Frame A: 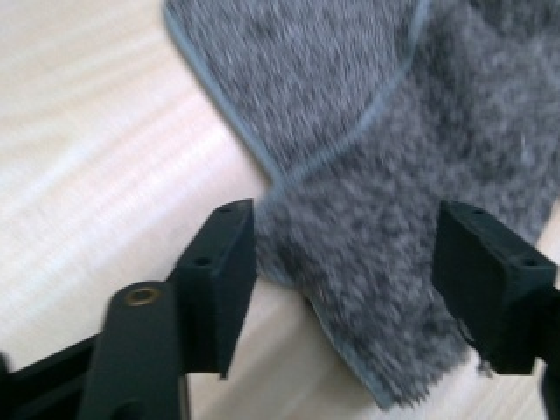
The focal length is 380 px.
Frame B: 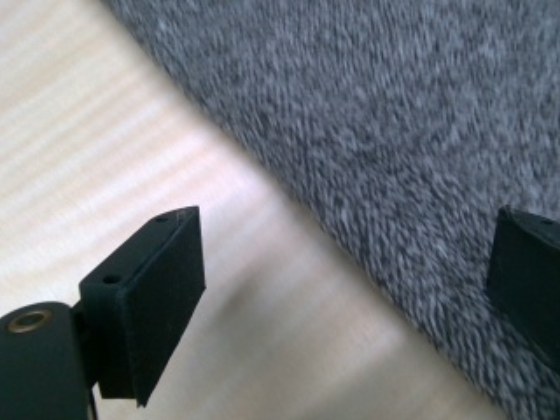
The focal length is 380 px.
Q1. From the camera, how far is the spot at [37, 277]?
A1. approximately 126mm

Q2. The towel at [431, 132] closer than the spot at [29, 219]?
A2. yep

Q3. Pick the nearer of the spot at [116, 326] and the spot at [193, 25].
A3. the spot at [116, 326]

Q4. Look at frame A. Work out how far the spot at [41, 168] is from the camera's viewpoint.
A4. approximately 151mm

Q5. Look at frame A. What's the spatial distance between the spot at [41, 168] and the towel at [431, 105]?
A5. approximately 169mm

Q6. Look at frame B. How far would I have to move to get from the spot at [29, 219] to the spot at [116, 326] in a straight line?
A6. approximately 89mm

